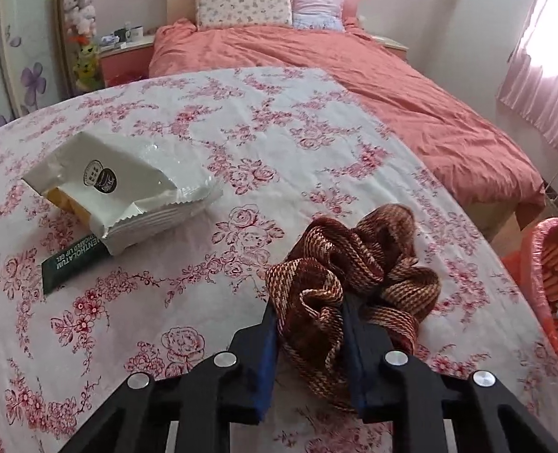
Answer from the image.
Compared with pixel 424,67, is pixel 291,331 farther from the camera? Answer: nope
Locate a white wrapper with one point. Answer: 125,185
